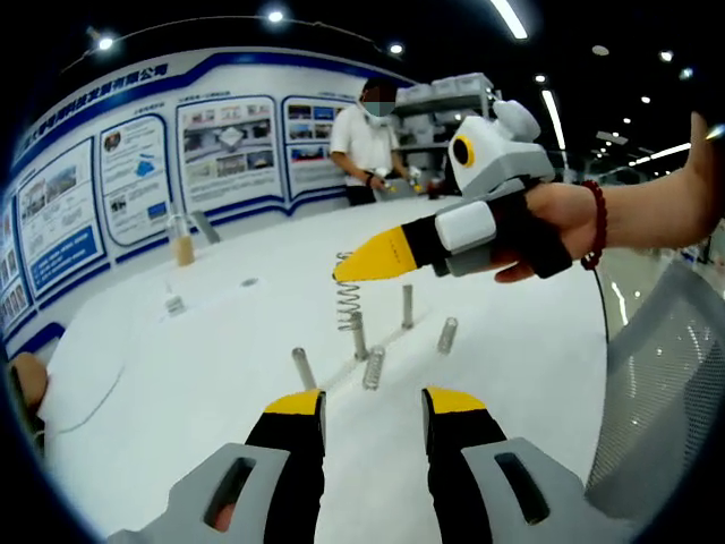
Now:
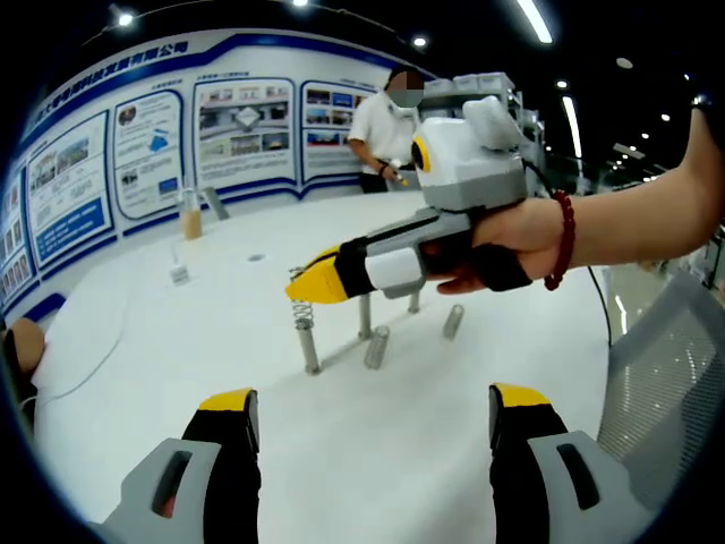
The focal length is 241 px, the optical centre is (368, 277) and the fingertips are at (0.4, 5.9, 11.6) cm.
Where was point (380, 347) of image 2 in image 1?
[376, 366]
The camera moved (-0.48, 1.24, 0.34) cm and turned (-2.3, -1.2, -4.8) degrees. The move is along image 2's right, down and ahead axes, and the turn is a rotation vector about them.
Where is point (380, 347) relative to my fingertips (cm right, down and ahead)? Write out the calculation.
In image 1: (376, 366)
Lens distortion: too large to triangulate
Estimated depth ≈ 23.2 cm
Right of the camera ≈ 1.1 cm
Down from the camera ≈ 6.9 cm
From the fingertips = (right, down, depth) − fingertips = (1.1, 6.9, 23.2) − (0.4, 5.9, 11.6) = (0.7, 1.0, 11.6) cm
Is that point where the fingertips would close? no
